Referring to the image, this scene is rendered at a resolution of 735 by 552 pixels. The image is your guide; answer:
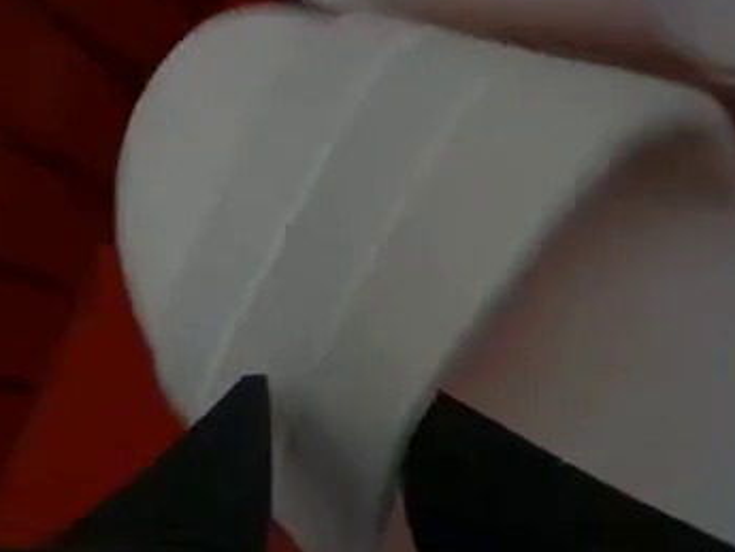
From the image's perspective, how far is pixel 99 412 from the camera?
19.9cm

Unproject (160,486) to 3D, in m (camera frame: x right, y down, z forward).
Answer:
(-0.021, 0.021, 0.066)

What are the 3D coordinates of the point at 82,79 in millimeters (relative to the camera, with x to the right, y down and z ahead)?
(-74, -51, 173)

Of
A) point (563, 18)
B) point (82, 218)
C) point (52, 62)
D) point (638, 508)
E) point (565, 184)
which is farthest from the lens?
point (82, 218)

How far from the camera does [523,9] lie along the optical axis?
13.8 centimetres

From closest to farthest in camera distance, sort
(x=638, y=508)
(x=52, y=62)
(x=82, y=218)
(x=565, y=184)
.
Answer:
(x=638, y=508) < (x=565, y=184) < (x=52, y=62) < (x=82, y=218)

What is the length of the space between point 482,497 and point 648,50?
98 millimetres

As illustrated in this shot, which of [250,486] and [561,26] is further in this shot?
[561,26]

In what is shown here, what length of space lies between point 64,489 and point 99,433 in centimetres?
2.1

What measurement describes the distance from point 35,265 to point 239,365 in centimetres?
9.6

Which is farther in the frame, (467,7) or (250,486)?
(467,7)

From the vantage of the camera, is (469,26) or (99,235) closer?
(469,26)

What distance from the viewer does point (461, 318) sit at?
9.2cm

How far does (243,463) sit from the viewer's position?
0.073 m

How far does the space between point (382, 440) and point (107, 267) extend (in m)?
0.137

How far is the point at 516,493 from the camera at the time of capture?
0.229 ft

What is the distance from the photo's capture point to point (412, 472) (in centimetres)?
9.5

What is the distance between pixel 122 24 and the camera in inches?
6.96

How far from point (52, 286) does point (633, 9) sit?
158mm

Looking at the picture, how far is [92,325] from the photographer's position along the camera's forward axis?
20.3 centimetres

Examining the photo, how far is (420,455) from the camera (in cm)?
9.0

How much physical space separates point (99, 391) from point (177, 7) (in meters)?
0.115

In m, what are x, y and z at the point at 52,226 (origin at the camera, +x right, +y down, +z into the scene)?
(-0.087, -0.014, 0.182)
